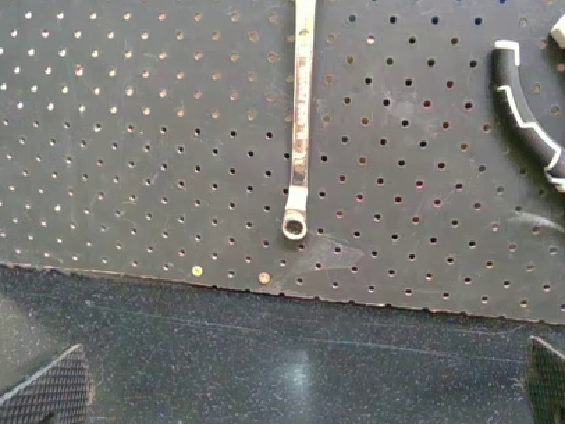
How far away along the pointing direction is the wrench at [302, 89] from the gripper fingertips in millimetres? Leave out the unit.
225

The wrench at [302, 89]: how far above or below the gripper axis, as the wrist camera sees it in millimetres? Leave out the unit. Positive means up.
8

